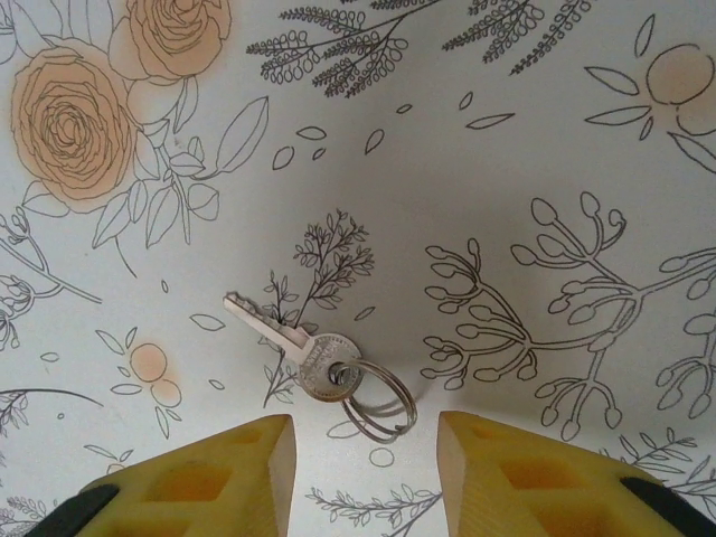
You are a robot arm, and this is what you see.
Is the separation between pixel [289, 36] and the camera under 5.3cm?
no
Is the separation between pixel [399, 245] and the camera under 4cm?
no
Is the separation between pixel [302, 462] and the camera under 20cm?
yes
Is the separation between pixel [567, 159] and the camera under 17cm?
yes
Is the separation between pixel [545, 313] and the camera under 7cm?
no
